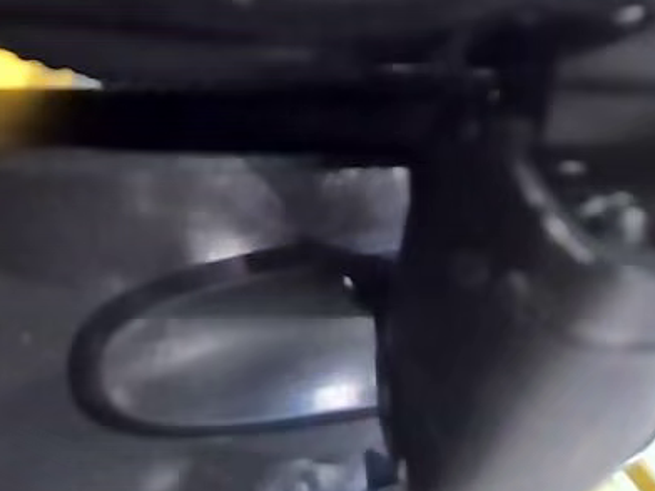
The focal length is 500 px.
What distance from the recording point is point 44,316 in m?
0.072

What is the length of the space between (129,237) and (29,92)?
0.071 ft

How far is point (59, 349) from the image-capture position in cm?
7.3

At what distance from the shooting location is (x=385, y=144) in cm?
7.0

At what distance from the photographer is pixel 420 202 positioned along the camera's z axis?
64mm

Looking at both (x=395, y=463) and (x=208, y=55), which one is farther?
(x=395, y=463)

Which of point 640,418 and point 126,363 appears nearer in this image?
point 640,418

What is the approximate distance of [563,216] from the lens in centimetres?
4.8

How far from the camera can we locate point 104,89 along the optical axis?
0.207ft

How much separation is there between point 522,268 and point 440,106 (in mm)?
23

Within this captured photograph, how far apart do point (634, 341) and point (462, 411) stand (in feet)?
0.074

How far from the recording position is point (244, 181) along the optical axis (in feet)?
0.221

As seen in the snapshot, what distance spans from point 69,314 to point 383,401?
4.9 centimetres

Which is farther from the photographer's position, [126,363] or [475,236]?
[126,363]

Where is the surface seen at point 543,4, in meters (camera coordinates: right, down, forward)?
(0.022, -0.024, 0.050)

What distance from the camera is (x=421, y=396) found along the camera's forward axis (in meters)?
0.070

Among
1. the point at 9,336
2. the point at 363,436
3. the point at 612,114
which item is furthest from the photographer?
the point at 363,436

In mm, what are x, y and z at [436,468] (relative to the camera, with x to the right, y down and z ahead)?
(14, 29, 69)

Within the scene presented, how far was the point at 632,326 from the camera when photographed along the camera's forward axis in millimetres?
49

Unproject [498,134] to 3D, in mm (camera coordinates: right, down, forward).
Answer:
(19, -12, 54)

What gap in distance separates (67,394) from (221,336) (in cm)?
2.3

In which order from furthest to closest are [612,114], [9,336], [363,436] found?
1. [363,436]
2. [9,336]
3. [612,114]

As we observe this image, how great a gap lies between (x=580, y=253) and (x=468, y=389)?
2.3 cm
